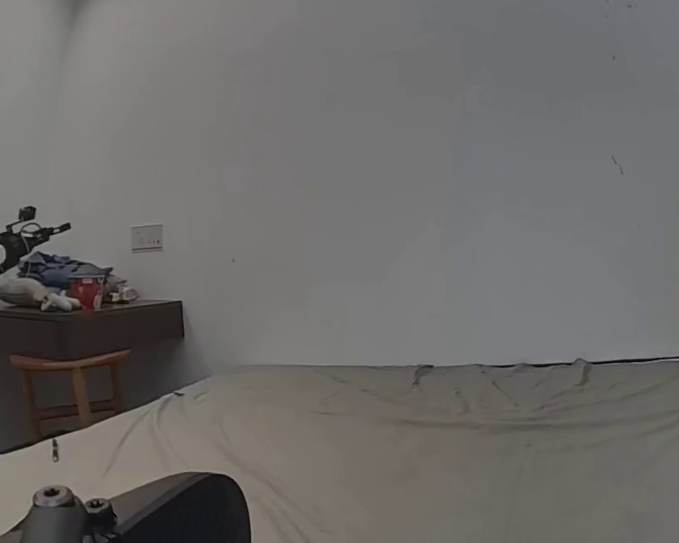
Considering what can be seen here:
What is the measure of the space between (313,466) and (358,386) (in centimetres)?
53.8

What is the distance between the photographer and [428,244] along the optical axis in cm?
150.7

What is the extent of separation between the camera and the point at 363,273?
158.7 centimetres

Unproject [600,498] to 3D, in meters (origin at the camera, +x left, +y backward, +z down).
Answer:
(-0.329, -0.534, 0.323)

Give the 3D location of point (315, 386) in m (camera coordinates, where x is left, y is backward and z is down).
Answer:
(0.078, -1.358, 0.323)

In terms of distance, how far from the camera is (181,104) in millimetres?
1866

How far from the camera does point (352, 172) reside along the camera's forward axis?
1599 millimetres

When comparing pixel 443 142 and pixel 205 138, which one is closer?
pixel 443 142

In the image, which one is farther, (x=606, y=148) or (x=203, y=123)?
(x=203, y=123)

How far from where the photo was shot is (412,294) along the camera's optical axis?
1528mm

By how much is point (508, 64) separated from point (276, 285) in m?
1.094

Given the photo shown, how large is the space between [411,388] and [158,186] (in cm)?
130.4

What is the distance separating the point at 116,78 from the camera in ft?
6.605

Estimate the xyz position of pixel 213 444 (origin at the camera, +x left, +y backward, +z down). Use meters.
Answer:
(0.273, -0.929, 0.340)

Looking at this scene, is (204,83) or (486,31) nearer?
(486,31)

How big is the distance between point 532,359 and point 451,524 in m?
0.957

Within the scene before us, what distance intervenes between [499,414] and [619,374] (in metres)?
0.430

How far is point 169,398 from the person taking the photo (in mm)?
1310

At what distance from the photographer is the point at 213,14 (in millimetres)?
1834

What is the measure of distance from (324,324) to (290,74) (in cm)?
90.1

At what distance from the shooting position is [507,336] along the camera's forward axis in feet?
4.655
